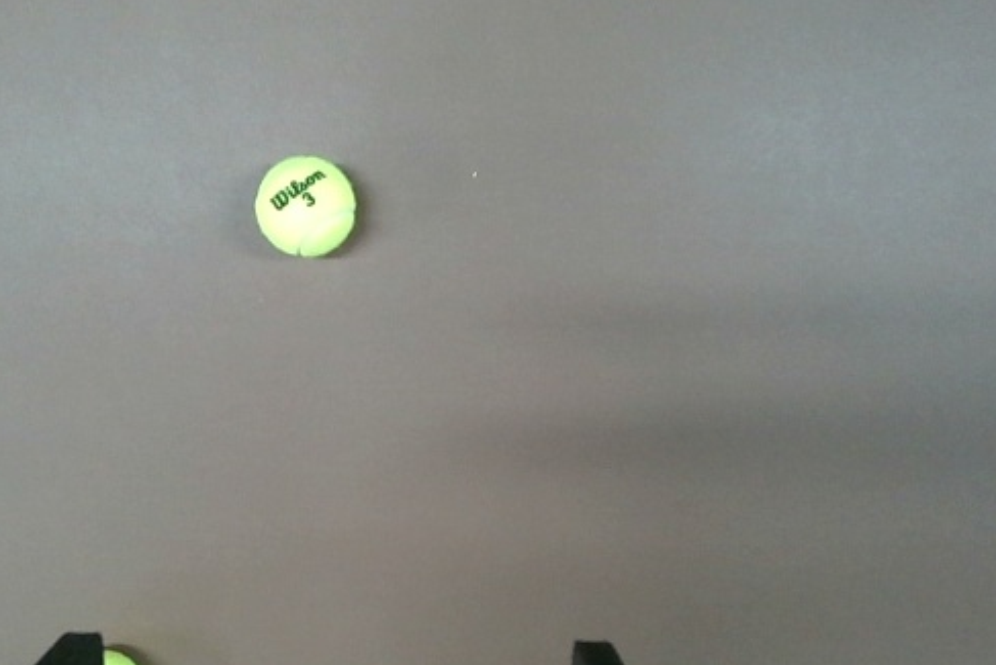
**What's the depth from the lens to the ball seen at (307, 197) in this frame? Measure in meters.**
Approx. 0.525 m.

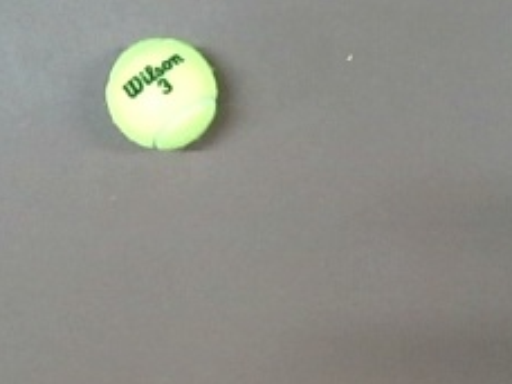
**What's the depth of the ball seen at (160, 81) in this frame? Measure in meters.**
Approx. 0.520 m.

